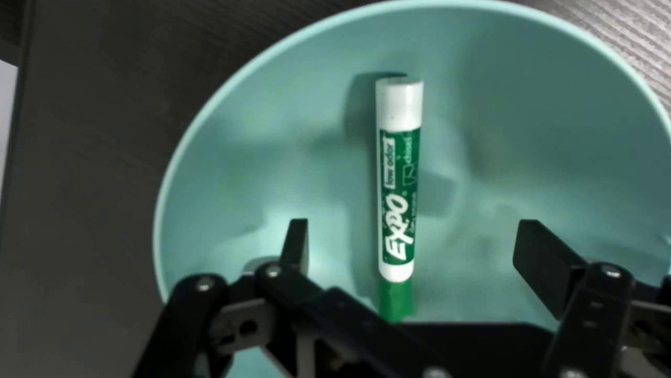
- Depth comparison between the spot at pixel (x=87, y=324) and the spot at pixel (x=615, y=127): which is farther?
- The spot at pixel (x=87, y=324).
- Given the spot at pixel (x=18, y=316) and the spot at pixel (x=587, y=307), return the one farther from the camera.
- The spot at pixel (x=18, y=316).
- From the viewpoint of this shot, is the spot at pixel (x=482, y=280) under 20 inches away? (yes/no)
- Yes.
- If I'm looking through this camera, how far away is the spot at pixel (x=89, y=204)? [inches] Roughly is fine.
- 7 inches.
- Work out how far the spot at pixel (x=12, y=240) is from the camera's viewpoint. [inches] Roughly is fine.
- 8 inches.
